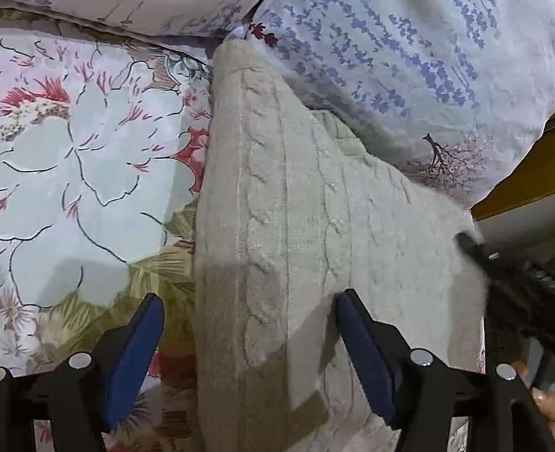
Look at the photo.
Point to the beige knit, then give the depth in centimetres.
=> column 302, row 242, 12.3 cm
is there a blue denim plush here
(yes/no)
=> no
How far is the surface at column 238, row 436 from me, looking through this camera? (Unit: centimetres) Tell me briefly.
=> 9.1 cm from the camera.
